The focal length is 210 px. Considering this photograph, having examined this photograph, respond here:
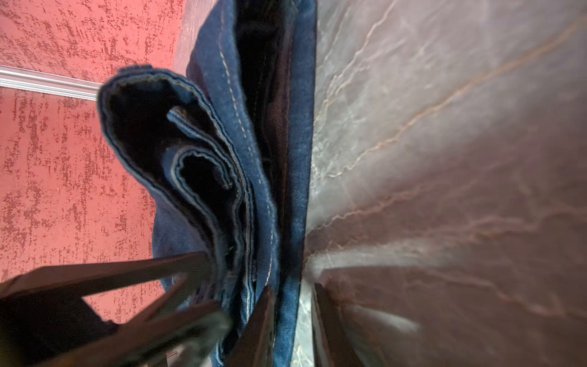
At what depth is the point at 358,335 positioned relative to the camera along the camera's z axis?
0.081 m

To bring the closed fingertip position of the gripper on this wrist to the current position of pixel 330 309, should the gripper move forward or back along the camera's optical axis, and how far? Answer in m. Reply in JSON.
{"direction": "back", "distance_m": 0.019}

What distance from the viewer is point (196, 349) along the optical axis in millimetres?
85

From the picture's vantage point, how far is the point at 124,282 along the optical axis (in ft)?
0.343

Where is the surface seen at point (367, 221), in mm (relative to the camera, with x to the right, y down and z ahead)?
(29, 15, 77)

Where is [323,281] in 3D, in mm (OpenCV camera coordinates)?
(16, 45, 96)

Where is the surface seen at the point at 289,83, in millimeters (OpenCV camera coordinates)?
(0, -45, 104)

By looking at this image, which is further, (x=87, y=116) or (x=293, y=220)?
(x=87, y=116)

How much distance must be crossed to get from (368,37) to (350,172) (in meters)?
0.047

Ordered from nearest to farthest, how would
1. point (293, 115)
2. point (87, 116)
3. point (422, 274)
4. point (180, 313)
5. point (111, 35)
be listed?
point (422, 274), point (180, 313), point (293, 115), point (111, 35), point (87, 116)

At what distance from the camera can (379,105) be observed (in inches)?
2.84

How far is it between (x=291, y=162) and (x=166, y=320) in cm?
8.1

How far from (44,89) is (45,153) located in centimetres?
15.4

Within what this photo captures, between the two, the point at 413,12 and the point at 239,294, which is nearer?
the point at 413,12

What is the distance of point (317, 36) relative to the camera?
9.6 cm

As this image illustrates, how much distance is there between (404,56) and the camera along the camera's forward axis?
0.065 meters

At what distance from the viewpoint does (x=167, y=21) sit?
0.418 meters

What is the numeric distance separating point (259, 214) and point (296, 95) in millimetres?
61

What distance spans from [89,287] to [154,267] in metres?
0.026

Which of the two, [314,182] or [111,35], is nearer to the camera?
[314,182]

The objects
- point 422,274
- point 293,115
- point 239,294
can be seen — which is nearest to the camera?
point 422,274

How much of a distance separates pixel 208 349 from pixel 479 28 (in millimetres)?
136

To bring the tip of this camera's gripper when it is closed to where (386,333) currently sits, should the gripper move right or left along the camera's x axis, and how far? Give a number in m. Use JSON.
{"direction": "right", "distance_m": 0.035}

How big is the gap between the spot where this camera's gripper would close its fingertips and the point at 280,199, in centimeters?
4.3

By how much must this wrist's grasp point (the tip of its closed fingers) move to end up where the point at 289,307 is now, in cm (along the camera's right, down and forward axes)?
(0.1, 1.3, 1.4)

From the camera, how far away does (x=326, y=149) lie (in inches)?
3.65

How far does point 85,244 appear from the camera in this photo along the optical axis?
0.518m
